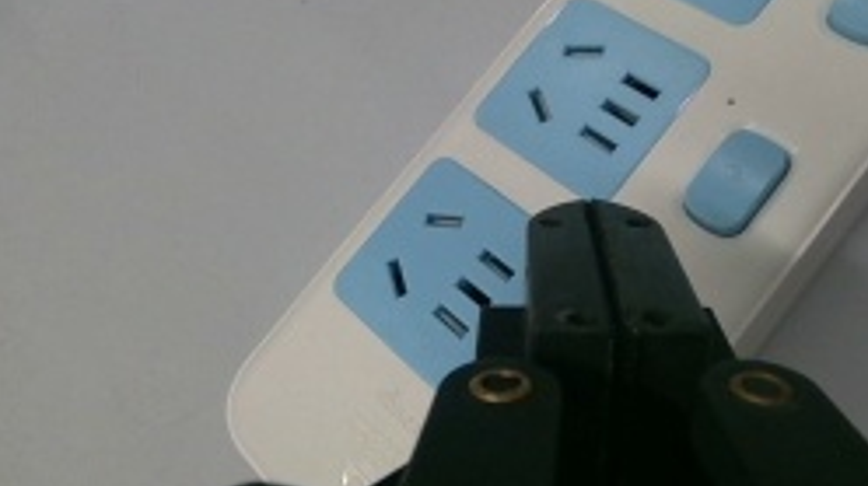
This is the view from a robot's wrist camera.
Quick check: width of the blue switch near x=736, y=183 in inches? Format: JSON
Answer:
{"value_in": 0.5}
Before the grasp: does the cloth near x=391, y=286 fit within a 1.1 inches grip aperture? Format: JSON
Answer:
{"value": null}
